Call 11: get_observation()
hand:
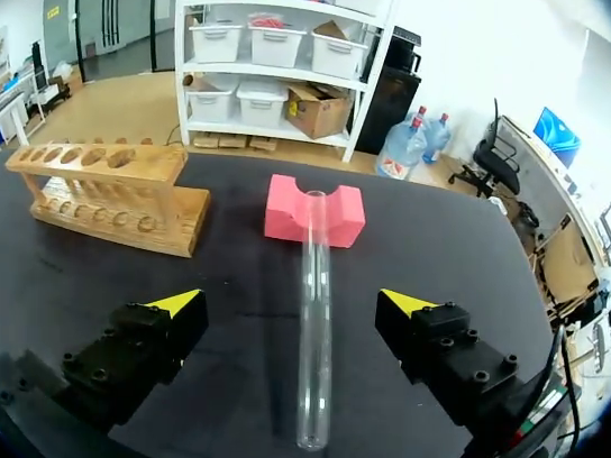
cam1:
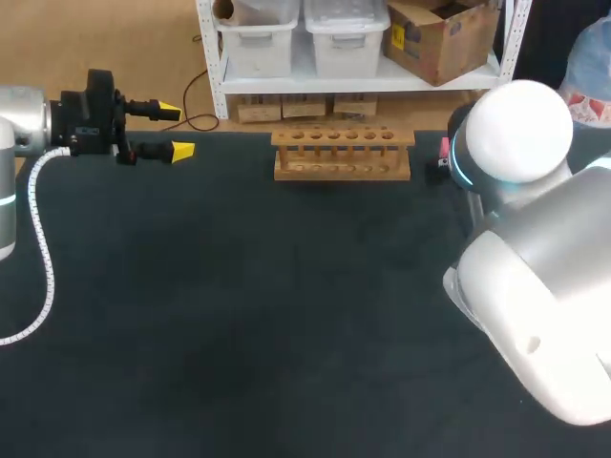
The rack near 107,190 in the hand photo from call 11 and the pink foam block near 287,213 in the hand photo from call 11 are 6 inches apart.
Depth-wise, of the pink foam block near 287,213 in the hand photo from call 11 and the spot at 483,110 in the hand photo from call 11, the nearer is the pink foam block near 287,213 in the hand photo from call 11.
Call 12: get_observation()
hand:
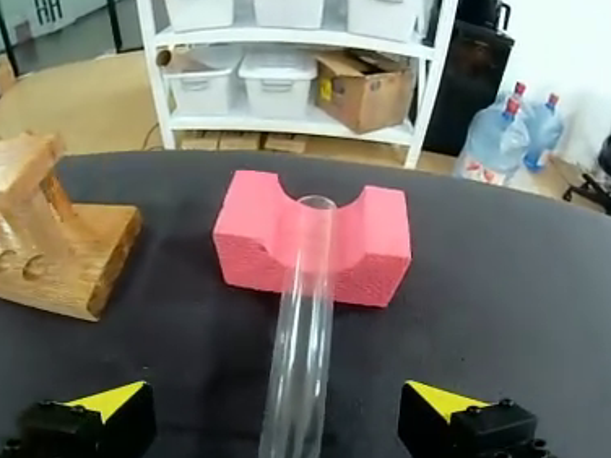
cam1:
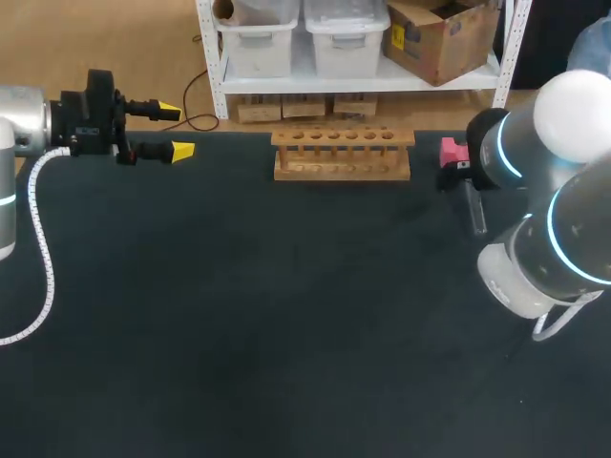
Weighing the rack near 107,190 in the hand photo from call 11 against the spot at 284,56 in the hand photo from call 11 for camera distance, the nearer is the rack near 107,190 in the hand photo from call 11.
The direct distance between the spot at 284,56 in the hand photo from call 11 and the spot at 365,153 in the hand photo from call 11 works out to 38 inches.
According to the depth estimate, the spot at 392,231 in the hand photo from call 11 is 10 inches from the camera.
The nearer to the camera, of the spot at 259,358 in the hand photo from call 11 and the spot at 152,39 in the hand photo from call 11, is the spot at 259,358 in the hand photo from call 11.
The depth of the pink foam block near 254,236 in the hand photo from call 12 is 5 inches.
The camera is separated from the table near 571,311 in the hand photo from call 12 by 6 inches.
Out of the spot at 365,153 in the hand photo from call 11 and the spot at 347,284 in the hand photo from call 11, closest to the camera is the spot at 347,284 in the hand photo from call 11.
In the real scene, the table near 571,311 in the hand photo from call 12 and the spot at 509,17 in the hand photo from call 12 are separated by 70 inches, point to point.
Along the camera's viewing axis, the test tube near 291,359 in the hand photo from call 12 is 4 inches out.
